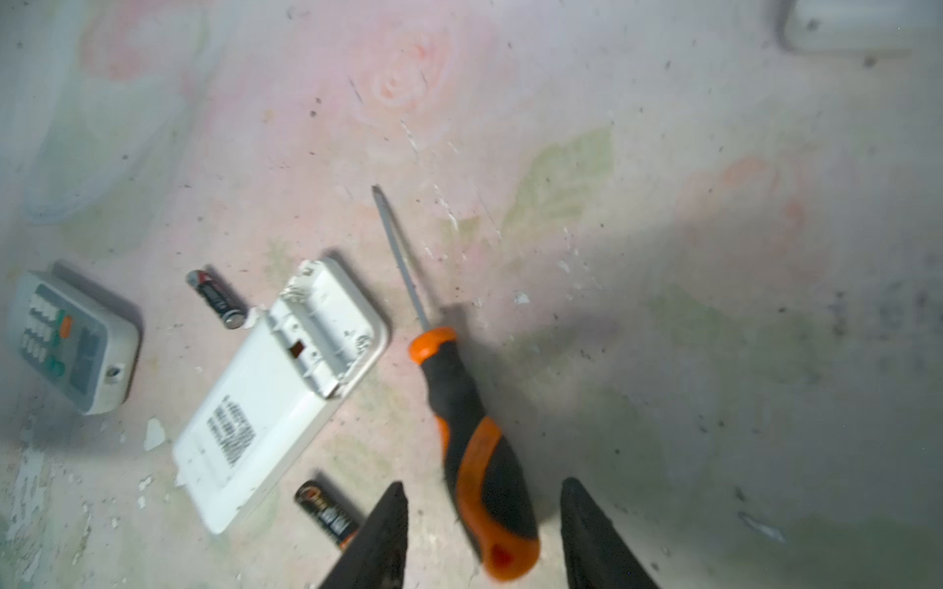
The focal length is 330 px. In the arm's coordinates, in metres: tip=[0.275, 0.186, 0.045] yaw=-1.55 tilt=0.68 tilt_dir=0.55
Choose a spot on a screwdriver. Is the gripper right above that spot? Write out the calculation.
Screwdriver: at (474, 433)
Going straight down, the gripper lands at: (490, 483)
Gap right in the picture ≈ -0.007 m
Gap up in the picture ≈ 0.013 m
Picture right, in the arm's axes = (cos(yaw), sin(yaw)) = (cos(-1.55), sin(-1.55)) = (0.021, -1.000)
Picture up, in the arm's axes = (-sin(yaw), cos(yaw)) = (1.000, 0.021)
Move = gap right × picture right + gap up × picture up = -0.007 × (0.021, -1.000) + 0.013 × (1.000, 0.021) = (0.013, 0.007) m
New position = tip + move = (0.275, 0.186) + (0.013, 0.007) = (0.288, 0.193) m
Length of the move = √(0.013² + 0.007²) = 0.015 m
Lined up (within 0.02 m)? 0.015 < 0.02, so yes
